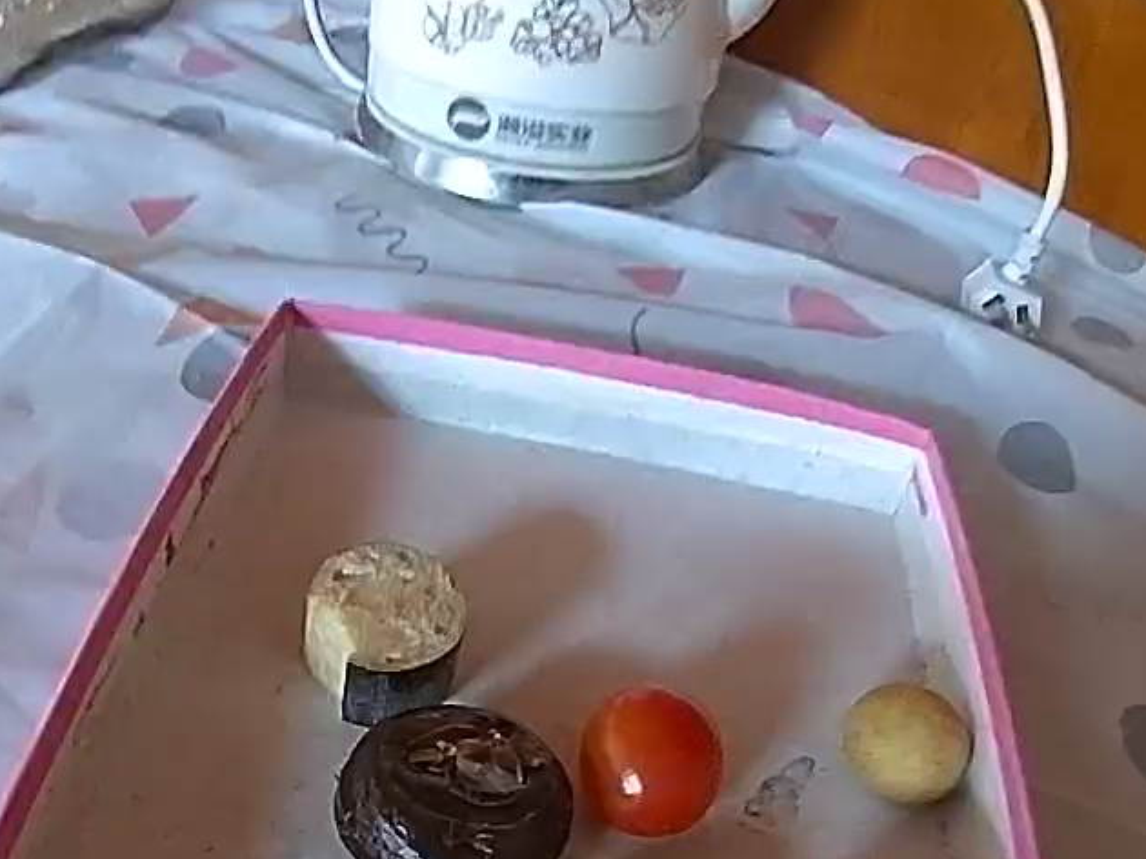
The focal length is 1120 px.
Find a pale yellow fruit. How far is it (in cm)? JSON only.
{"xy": [906, 741], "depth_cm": 22.0}
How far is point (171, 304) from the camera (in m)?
0.32
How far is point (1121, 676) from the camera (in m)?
0.27
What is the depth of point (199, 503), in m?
0.25
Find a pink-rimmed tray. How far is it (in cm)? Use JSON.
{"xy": [606, 368], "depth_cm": 29.4}
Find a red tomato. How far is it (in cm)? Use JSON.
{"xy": [652, 759], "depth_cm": 20.7}
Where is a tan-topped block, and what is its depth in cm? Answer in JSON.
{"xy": [382, 623], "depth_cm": 22.1}
